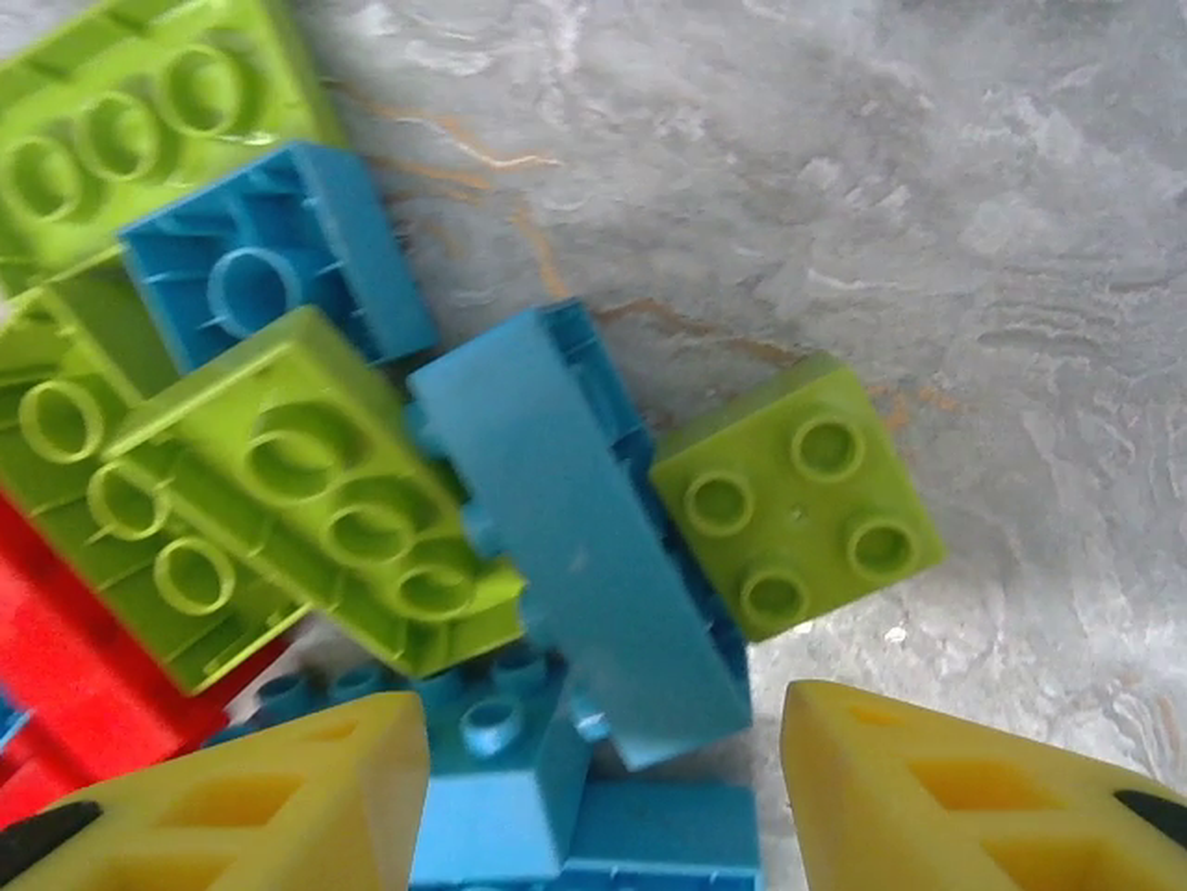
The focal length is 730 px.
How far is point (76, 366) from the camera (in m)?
0.118
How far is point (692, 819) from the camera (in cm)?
12.4
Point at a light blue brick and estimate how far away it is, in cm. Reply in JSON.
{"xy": [575, 539], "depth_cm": 9.5}
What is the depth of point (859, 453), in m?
0.095
